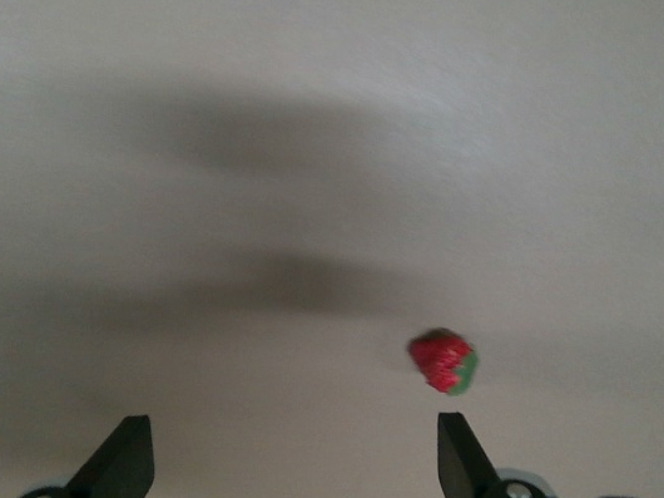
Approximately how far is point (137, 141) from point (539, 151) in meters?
0.213

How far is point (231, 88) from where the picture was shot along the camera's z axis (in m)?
0.249

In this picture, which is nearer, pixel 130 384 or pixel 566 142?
pixel 566 142

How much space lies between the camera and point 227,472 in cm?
30.8

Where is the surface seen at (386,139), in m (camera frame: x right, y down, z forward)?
(0.028, -0.057, 0.253)

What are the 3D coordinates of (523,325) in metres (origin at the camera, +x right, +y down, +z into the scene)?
(0.109, 0.044, 0.278)

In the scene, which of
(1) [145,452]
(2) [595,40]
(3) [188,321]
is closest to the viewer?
(1) [145,452]

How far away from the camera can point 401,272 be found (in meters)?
0.272

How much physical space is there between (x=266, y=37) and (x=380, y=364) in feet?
0.626

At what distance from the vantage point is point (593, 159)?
0.253m

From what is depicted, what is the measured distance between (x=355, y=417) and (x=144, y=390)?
0.426ft

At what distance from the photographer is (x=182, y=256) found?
0.894 ft

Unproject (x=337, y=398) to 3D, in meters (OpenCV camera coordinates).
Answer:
(0.003, 0.090, 0.293)

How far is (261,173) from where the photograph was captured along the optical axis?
25.9 centimetres

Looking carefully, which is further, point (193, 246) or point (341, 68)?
point (193, 246)

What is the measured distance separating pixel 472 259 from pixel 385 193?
6.1cm

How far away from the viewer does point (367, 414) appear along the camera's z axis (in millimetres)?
295

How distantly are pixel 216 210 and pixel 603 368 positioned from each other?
9.50 inches

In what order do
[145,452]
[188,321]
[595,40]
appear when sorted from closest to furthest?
1. [145,452]
2. [595,40]
3. [188,321]

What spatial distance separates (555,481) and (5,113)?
0.387m

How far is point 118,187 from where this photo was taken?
264mm

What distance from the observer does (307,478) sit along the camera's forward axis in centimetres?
30.8

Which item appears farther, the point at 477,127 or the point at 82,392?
the point at 82,392
